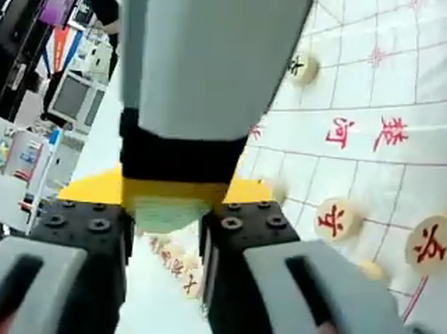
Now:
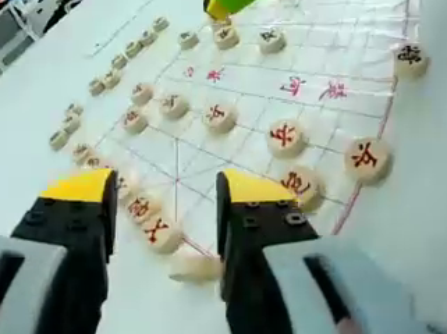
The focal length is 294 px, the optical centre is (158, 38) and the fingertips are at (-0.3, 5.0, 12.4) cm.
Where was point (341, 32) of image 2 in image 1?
[381, 30]
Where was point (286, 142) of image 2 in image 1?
[337, 231]
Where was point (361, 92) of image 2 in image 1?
[425, 128]
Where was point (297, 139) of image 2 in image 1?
[350, 223]
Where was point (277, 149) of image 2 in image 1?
[328, 238]
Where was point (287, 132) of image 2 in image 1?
[337, 217]
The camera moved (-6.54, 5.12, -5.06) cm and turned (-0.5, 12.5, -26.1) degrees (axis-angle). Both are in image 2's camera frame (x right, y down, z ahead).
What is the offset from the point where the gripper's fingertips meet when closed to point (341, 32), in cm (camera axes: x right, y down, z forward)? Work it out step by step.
Match in image 1: (381, 30)
Lens distortion: too large to triangulate
Depth ≈ 21.7 cm
Right of the camera ≈ 15.7 cm
Down from the camera ≈ -0.5 cm
Offset = (right, down, depth) - fingertips = (15.7, -0.5, 21.7) - (-0.3, 5.0, 12.4) = (16.0, -5.5, 9.3) cm
Between the fingers? no
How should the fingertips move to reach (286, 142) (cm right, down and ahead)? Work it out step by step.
Match in image 1: (337, 231)
Lens distortion: large, but it has little effect on this depth
With the camera's turn undone = (337, 231) rotated by (0.5, -12.5, 26.1) degrees = (169, 255)
Parallax in x = 169 - 286 = -117 px
Pixels from centre = 169 - 158 = 11 px
Depth = (focal length × move right - pixels from centre × move ahead) / parallax = (294 × (-6.54) - 11 × (-5.06)) / (-117) = (-1922.76 - (-55.66)) / (-117) = -1867.1 / (-117) = 16.0 cm
Right of the camera ≈ 7.8 cm
Down from the camera ≈ 6.4 cm
Offset = (right, down, depth) - fingertips = (7.8, 6.4, 16.0) - (-0.3, 5.0, 12.4) = (8.1, 1.4, 3.6) cm
Between the fingers? no
